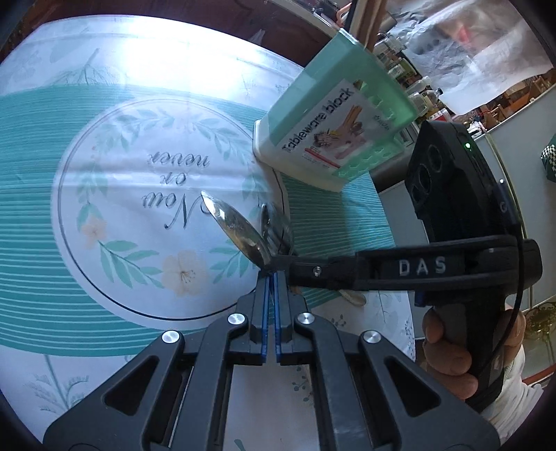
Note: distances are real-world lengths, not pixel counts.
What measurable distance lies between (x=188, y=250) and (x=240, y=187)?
0.242 feet

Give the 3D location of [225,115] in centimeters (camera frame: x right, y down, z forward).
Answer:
(-5.1, -11.0, 20.6)

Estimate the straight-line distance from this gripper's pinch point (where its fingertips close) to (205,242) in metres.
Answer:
0.05

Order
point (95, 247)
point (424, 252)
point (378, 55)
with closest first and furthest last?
point (424, 252), point (95, 247), point (378, 55)

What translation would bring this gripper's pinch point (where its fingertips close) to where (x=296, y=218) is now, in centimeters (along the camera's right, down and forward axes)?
(2.3, -3.5, 7.7)

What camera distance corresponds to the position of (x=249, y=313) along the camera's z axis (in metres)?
0.08

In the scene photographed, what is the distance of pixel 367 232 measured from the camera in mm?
279

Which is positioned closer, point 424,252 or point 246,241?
point 424,252

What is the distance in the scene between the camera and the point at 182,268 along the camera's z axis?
0.429 feet

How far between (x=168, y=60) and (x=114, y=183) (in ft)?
0.61

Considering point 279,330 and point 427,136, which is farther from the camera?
point 427,136

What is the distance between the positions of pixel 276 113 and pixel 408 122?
0.407 ft

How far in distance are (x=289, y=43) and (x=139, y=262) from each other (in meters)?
0.98

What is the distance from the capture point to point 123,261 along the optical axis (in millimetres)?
109

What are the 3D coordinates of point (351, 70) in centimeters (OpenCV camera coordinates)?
(5.6, -10.5, 11.8)

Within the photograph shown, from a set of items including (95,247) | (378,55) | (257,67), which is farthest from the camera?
(378,55)

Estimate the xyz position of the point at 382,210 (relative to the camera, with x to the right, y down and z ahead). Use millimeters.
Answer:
(191, -14, 338)

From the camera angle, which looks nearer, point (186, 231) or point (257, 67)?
point (186, 231)

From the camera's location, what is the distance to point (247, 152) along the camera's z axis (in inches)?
7.99

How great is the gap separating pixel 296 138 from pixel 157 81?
0.536 ft

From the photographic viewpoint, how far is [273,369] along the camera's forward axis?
135 millimetres

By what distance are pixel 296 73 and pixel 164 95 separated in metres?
0.32

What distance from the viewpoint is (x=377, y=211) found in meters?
0.32

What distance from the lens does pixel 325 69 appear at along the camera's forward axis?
0.13 metres

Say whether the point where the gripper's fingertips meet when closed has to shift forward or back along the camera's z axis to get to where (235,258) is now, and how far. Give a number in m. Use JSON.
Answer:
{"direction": "forward", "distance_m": 0.026}

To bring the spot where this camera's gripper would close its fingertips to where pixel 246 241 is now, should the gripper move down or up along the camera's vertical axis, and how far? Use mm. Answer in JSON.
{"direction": "up", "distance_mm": 21}

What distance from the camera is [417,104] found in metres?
0.60
